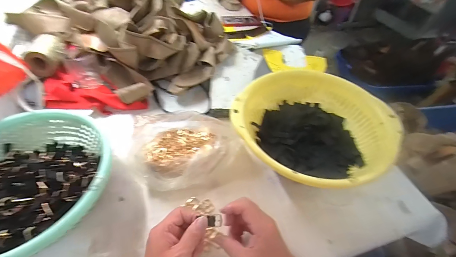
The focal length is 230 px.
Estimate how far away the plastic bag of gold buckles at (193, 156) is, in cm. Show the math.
Edge pixels: (130, 150), (240, 150)
Real size ≈ 23.6 cm
Size in pixels = 240 − 130 = 110 px
Distance = focal length × real size / size in pixels = 230 × 23.6 / 110 = 49.3 cm
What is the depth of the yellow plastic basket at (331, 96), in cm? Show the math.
Edge pixels: (241, 92), (391, 167)
Real size ≈ 34.1 cm
Size in pixels = √((391 − 241)² + (167 − 92)²) = 168 px
Distance = focal length × real size / size in pixels = 230 × 34.1 / 168 = 46.7 cm
